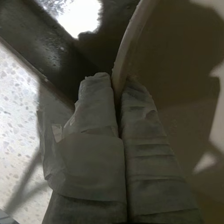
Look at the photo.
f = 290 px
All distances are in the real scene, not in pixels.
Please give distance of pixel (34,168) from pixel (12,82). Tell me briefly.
approx 6.2 cm
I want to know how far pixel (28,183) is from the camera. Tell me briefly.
That's 20.0 cm.
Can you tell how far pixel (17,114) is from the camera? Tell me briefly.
Somewhere near 18.3 cm.
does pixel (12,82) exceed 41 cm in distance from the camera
no
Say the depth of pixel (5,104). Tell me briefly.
I'd estimate 18.0 cm.
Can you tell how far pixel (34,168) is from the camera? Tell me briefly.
It's roughly 19.7 cm from the lens.
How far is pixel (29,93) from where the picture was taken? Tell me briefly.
The camera is 17.8 cm from pixel (29,93).
